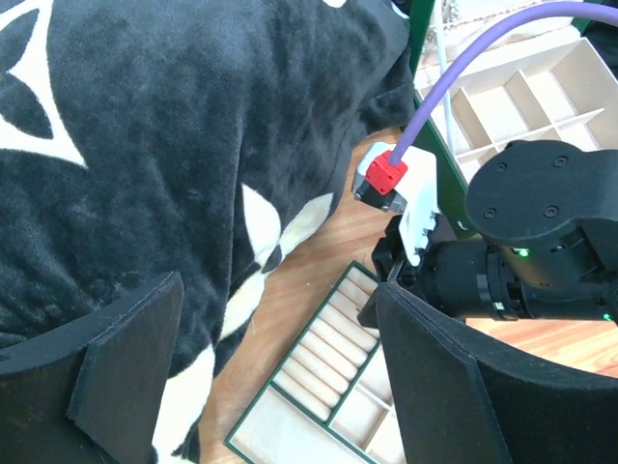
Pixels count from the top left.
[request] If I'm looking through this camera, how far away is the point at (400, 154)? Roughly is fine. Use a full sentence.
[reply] The camera sees the point at (400, 154) at a depth of 24 centimeters.
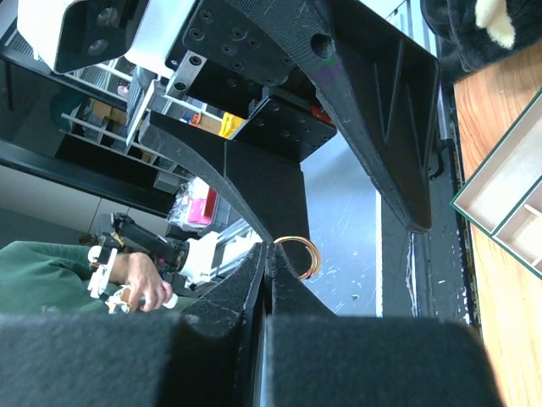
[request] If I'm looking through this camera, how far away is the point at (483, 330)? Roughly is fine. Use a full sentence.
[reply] The camera sees the point at (483, 330) at a depth of 35 centimeters.
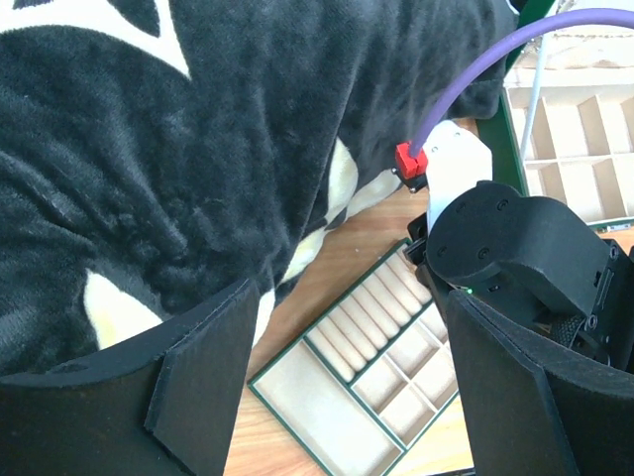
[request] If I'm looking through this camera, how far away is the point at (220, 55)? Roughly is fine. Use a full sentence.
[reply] The camera sees the point at (220, 55) at a depth of 25 centimeters.
